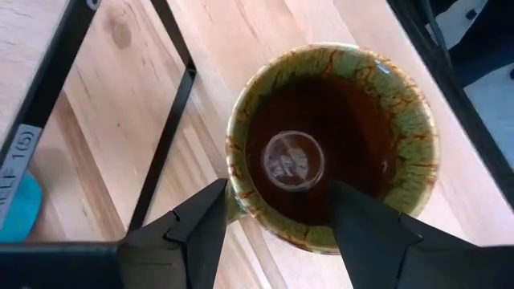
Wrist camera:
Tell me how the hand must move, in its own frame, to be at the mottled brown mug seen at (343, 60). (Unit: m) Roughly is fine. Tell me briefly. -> Roughly 0.03 meters to the right, 0.05 meters up and 0.04 meters forward.
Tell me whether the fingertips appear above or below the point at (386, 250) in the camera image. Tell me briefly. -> The fingertips appear above the point at (386, 250) in the camera image.
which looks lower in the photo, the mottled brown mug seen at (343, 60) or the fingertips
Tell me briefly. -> The fingertips are lower in the photo.
